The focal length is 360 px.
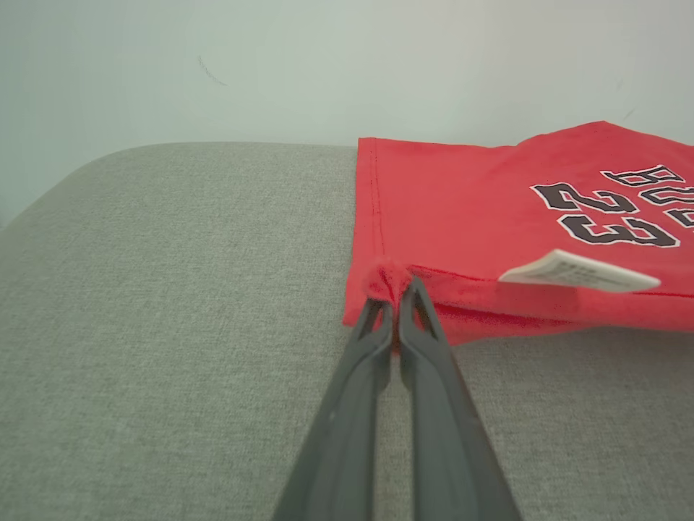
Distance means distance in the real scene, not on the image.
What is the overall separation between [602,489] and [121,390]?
8.07 inches

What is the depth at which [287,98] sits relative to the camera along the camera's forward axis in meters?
0.471

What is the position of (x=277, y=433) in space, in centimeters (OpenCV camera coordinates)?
(-2.8, 7.0, 14.9)

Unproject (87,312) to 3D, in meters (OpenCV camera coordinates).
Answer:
(-0.139, 0.028, 0.205)

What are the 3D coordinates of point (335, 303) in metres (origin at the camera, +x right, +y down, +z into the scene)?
(-0.006, 0.023, 0.191)

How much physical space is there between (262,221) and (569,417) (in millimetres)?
207

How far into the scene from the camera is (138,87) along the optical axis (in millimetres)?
483

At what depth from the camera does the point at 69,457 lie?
0.498 feet

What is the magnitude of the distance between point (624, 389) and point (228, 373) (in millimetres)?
181

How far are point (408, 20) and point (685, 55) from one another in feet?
1.151

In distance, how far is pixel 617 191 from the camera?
10.10 inches

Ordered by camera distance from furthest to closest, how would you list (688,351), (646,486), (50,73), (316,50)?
(50,73) → (316,50) → (688,351) → (646,486)

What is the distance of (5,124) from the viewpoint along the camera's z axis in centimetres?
54.0

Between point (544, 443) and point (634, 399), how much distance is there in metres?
0.050

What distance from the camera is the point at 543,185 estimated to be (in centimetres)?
26.4

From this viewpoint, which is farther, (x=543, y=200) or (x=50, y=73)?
(x=50, y=73)

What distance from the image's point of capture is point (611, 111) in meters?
0.429

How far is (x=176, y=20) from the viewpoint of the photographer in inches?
16.60

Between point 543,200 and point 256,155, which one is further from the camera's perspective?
point 256,155

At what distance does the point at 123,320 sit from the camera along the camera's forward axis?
0.198 metres

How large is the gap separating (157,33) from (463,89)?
379 millimetres

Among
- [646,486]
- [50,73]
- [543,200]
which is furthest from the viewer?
[50,73]

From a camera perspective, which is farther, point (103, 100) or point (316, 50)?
point (103, 100)
